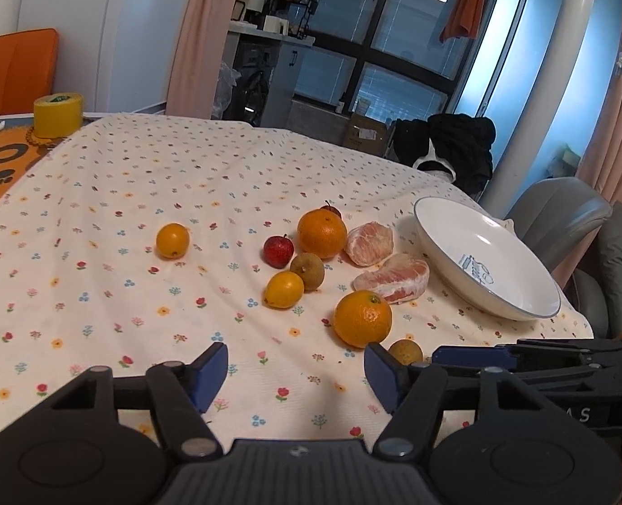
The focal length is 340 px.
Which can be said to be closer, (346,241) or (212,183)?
(346,241)

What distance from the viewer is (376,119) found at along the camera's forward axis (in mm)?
2723

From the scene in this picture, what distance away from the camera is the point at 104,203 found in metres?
0.260

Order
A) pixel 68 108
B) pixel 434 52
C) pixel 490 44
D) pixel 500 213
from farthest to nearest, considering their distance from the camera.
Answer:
pixel 434 52
pixel 490 44
pixel 500 213
pixel 68 108

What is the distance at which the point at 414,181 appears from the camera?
0.563 m

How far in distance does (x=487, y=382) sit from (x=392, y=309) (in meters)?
0.183

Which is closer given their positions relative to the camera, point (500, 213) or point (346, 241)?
point (346, 241)

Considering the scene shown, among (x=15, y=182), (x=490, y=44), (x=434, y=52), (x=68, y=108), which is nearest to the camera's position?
(x=15, y=182)

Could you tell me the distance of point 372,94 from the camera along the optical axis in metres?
2.653

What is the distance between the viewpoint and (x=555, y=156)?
1119 mm

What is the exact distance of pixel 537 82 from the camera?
1.022 metres

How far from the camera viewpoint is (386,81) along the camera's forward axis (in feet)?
8.395

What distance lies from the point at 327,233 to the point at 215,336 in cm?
12.6

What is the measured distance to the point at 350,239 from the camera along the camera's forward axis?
29.6cm

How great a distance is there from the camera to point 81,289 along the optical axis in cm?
17.6

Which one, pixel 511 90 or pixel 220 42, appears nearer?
pixel 220 42

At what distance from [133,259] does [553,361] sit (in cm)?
30.0

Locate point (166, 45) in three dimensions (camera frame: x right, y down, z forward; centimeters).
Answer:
(-47.5, -70.9, 90.0)

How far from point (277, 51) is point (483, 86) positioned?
1.323m

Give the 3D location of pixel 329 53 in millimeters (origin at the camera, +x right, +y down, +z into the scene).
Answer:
(170, -1711, 2518)

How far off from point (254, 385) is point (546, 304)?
33.0 centimetres

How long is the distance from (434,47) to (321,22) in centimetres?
96.5

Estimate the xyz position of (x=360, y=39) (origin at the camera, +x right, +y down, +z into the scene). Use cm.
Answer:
(43.3, -180.2, 239.6)
